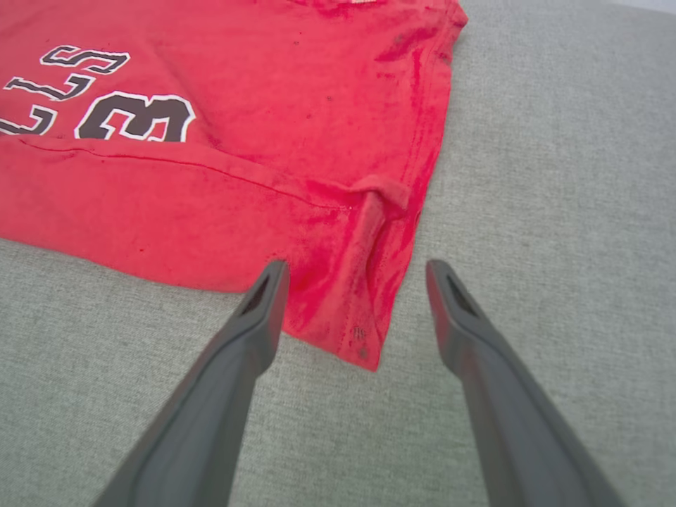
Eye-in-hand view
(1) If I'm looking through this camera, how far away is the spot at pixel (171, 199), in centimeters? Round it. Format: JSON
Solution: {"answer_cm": 18}
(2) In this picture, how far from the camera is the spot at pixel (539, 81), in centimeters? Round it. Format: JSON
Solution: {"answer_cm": 22}
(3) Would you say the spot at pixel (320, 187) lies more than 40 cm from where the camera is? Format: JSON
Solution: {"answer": false}
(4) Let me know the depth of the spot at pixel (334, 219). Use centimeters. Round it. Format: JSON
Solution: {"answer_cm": 17}
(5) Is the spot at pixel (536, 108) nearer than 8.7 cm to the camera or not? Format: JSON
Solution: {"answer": false}
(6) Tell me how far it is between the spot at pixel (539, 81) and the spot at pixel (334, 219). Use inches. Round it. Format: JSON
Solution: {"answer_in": 7}
